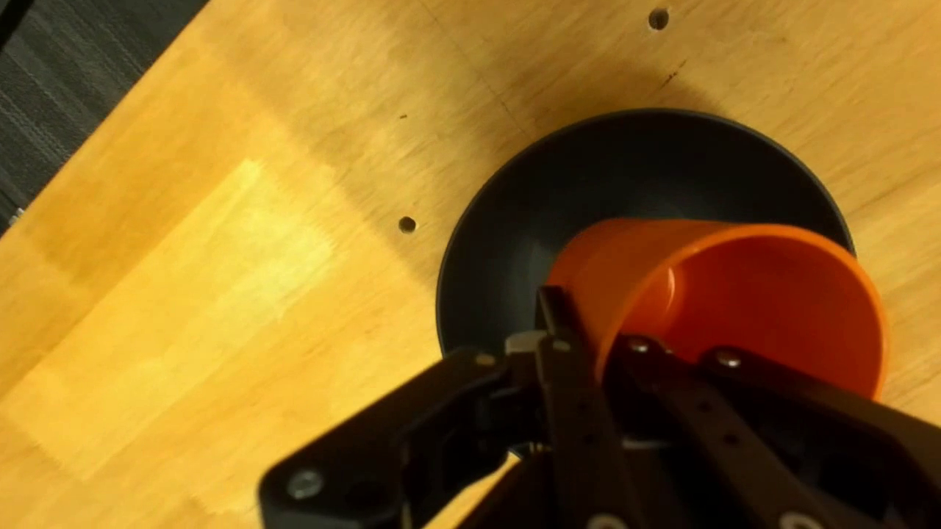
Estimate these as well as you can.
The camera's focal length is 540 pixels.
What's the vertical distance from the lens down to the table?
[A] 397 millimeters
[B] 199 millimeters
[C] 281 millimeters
C
